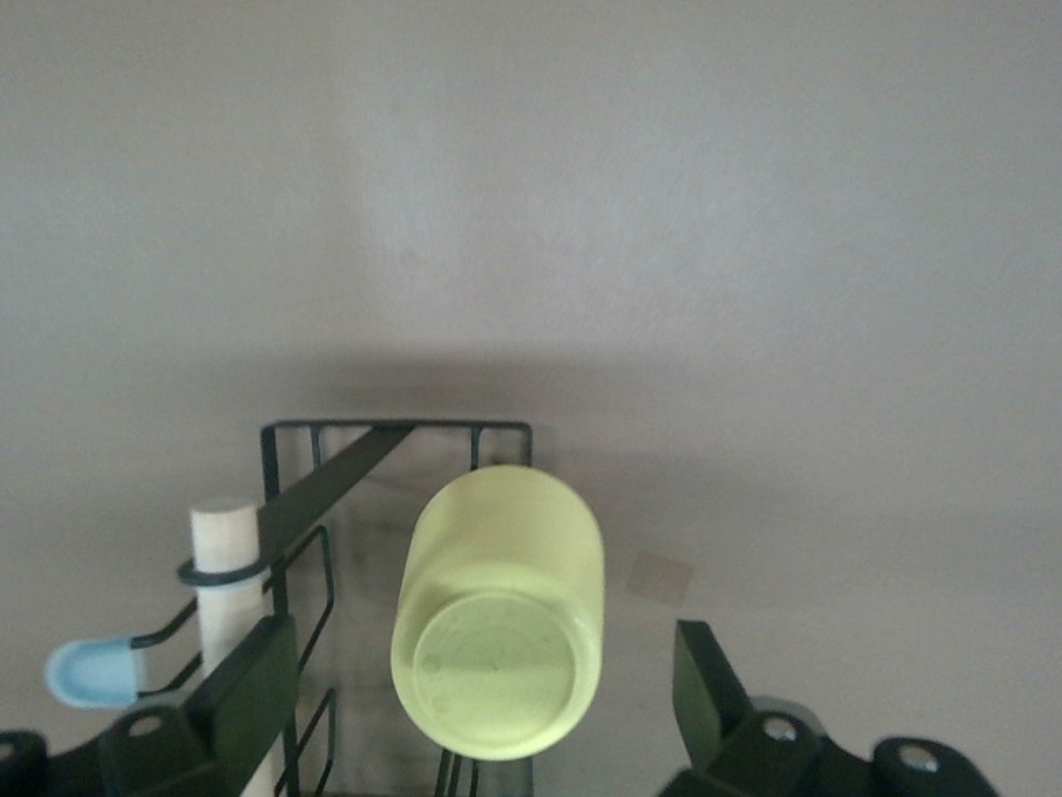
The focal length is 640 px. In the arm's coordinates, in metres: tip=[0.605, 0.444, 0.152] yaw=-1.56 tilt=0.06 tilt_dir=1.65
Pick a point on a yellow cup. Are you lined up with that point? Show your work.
Yellow cup: pixel (498, 611)
Going straight down, the gripper lands at: (492, 634)
Error right in the image ≈ 0.002 m
Error up in the image ≈ 0.006 m
Image right, in the arm's axes = (cos(yaw), sin(yaw)) = (cos(-1.56), sin(-1.56)) = (0.011, -1.000)
Image up, in the arm's axes = (-sin(yaw), cos(yaw)) = (1.000, 0.011)
Move = error right × image right + error up × image up = 0.002 × (0.011, -1.000) + 0.006 × (1.000, 0.011) = (0.006, -0.002) m
Goal = tip + move = (0.605, 0.444) + (0.006, -0.002) = (0.611, 0.442) m
Distance to move = √(0.006² + (-0.002)²) = 0.006 m
Lined up (within 0.02 m)? 0.006 < 0.02, so yes
